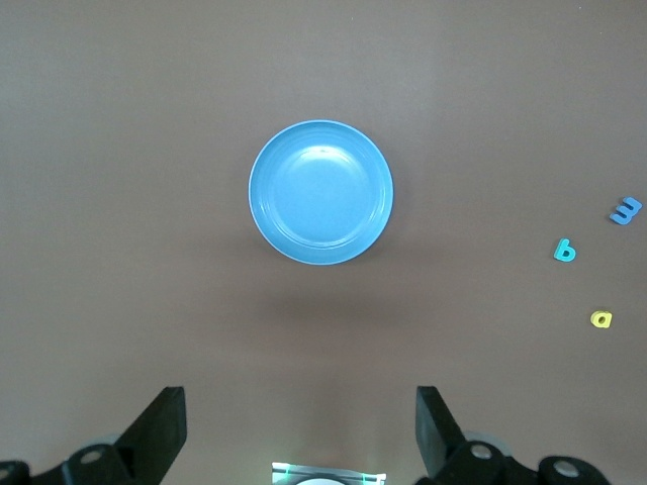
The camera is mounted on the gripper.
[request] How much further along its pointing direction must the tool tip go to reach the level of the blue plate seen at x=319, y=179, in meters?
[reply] 0.395 m
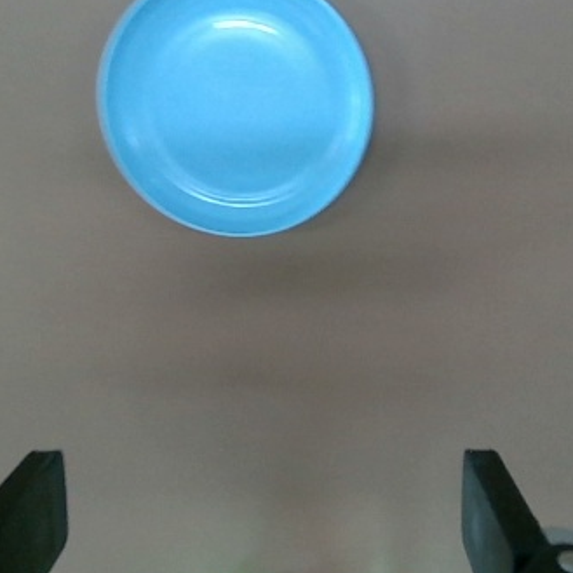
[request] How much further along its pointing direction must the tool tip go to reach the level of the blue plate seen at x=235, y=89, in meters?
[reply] 0.349 m
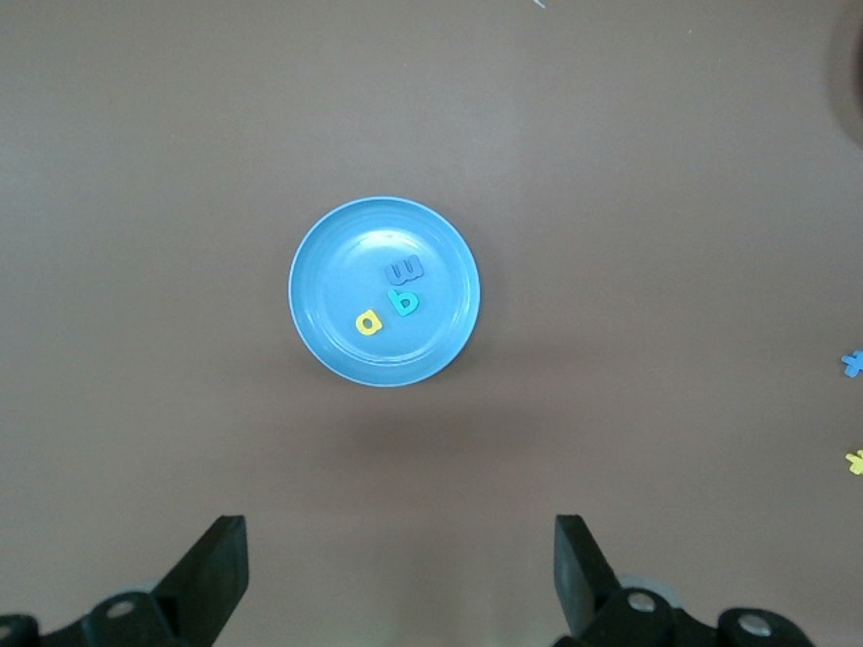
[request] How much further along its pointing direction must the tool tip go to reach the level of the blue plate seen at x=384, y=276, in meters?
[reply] 0.398 m
